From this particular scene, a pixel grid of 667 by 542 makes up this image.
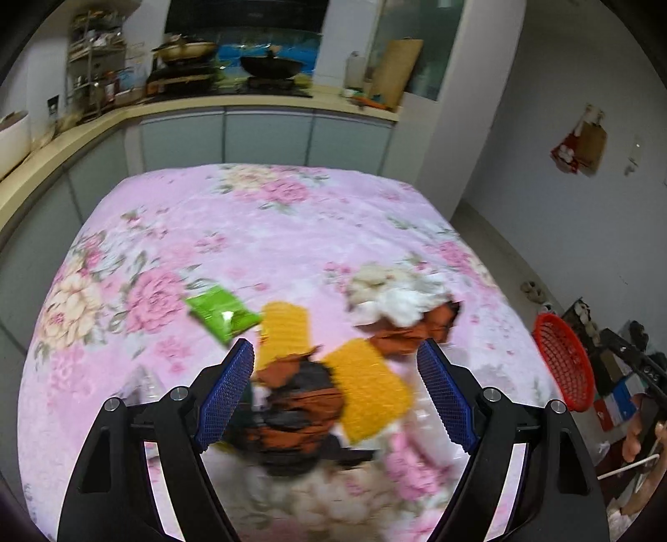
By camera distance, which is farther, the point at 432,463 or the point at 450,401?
the point at 432,463

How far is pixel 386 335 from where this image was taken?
0.747 feet

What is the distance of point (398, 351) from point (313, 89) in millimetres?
1558

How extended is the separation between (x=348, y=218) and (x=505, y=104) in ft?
7.803

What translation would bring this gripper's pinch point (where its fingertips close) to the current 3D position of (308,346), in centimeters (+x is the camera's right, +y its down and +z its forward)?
(-2.0, 2.4, 8.2)

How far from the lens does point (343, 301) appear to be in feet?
0.902

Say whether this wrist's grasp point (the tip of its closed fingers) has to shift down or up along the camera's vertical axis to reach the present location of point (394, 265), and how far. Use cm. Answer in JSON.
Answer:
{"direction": "up", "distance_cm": 5.1}

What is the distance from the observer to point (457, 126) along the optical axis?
2.676 feet

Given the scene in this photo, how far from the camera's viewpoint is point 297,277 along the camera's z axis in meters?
0.286

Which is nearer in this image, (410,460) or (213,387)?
(213,387)

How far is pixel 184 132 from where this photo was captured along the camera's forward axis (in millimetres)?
773

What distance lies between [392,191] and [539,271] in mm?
1924

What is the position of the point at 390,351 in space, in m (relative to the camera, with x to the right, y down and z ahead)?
(0.052, 0.067, 0.223)

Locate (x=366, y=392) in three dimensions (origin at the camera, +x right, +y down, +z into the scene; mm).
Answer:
(26, 91, 188)

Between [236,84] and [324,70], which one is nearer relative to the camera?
[236,84]

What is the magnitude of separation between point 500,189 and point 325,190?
2.185 m

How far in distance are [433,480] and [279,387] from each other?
5.95 inches

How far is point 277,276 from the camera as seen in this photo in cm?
28.2

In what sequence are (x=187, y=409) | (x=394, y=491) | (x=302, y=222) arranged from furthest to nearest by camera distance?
(x=302, y=222) → (x=394, y=491) → (x=187, y=409)

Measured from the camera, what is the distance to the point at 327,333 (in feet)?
0.796

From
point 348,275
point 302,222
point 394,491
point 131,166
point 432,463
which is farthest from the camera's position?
point 131,166

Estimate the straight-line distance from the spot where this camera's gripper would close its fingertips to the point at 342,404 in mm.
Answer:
53

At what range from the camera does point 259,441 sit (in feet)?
0.415

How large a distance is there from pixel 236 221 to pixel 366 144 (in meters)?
0.958

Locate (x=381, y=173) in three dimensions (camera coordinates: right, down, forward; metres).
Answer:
(0.241, -0.520, 1.203)

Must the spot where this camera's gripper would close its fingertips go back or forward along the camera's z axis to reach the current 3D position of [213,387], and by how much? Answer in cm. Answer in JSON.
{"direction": "back", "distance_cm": 5.7}

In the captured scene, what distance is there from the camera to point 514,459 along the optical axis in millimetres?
158
